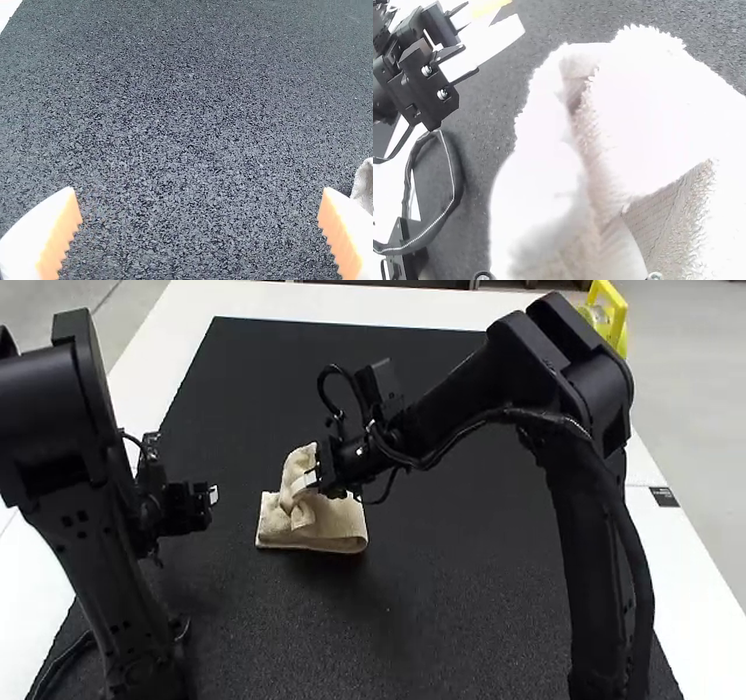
[request] Need depth of the towel located at column 649, row 114 from the camera. Answer in metres.
[reply] 0.183m
[request] How far is the towel located at column 649, row 114 to pixel column 581, row 11, in metres?
[reply] 0.141m
[request] Guess how far pixel column 697, row 157 is from the lens. Answer in metres.
[reply] 0.159m
